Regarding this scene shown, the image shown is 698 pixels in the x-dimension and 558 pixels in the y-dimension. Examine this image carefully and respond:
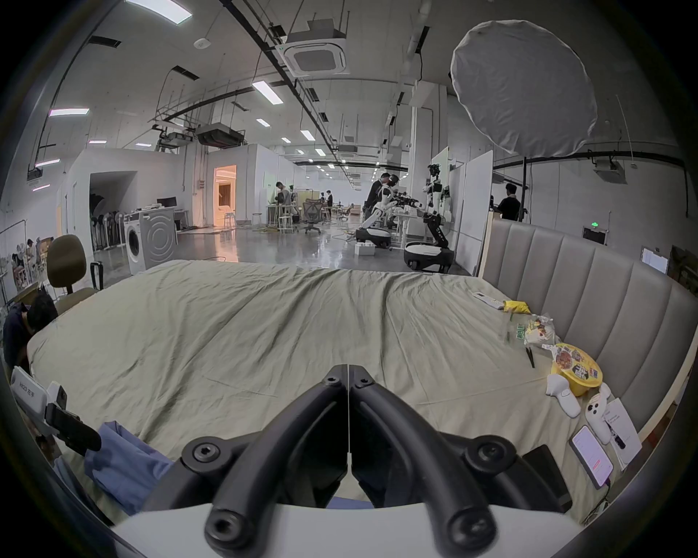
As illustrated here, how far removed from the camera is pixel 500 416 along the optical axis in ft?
0.850

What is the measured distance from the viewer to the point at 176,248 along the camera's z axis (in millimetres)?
2144

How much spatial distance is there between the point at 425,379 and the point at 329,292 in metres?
0.472

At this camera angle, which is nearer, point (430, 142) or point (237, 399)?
point (237, 399)

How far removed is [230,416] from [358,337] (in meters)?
0.344

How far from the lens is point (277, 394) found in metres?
0.317

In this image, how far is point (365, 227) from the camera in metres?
4.060

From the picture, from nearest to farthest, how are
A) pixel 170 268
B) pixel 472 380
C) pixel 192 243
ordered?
1. pixel 472 380
2. pixel 170 268
3. pixel 192 243

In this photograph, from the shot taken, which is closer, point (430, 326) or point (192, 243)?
point (430, 326)

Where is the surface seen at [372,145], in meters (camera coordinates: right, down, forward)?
(0.895, -5.147, 6.814)

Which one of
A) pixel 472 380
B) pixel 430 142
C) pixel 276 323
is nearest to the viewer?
pixel 472 380

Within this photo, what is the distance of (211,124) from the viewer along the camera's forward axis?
183.85 inches

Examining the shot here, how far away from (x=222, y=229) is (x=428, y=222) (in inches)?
238.94

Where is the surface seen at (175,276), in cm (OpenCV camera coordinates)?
(-85.0, -1.3, 77.7)

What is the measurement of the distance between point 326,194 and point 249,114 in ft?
14.002

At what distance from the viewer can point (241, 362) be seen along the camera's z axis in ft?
1.225

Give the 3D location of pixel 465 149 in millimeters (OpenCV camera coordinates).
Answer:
(4125, -4635, 5658)

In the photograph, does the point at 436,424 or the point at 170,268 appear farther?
the point at 170,268

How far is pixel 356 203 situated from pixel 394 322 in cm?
693.5

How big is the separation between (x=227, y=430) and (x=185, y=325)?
1.203 ft

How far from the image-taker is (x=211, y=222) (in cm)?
629.4

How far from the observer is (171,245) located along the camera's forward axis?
80.17 inches

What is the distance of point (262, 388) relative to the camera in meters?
0.323
